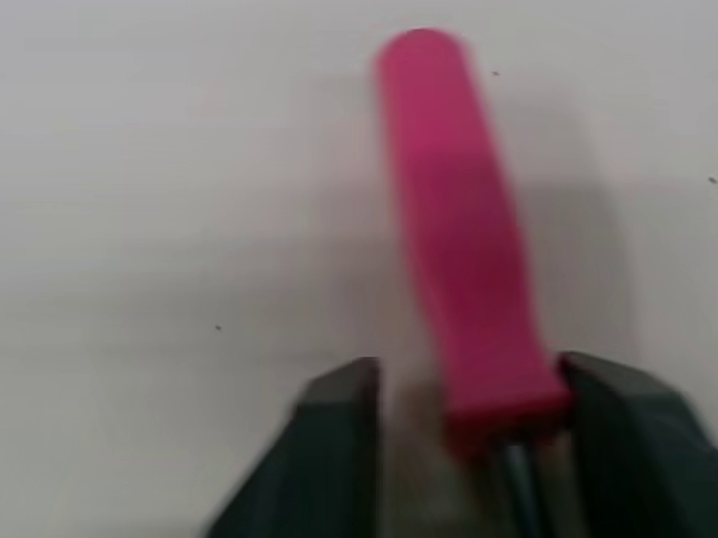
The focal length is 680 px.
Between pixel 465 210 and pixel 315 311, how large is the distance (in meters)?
0.029

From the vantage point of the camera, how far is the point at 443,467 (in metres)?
0.097

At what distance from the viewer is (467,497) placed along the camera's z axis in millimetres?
94

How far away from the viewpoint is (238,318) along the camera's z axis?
0.359 feet

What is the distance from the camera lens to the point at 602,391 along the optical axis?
78 mm

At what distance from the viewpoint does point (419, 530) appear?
91mm

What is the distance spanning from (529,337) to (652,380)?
0.057 ft

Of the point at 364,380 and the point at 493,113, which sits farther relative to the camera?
the point at 493,113

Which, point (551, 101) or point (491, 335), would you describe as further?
point (551, 101)

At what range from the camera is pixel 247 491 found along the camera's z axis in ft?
0.225

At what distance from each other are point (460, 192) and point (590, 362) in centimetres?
3.2

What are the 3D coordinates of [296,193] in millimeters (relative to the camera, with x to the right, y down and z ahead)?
(-11, -13, 122)

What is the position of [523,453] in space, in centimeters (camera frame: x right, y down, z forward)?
(2.2, 2.4, 8.6)

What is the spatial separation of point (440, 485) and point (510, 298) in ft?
0.095

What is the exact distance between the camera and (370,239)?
117 mm

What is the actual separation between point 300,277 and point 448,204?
0.028 m

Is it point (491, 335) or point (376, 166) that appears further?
point (376, 166)

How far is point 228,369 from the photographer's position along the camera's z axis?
10.4cm

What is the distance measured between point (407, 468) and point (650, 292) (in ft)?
0.161

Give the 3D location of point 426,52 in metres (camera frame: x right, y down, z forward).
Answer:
(0.012, -0.037, 0.118)

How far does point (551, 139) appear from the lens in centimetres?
12.7
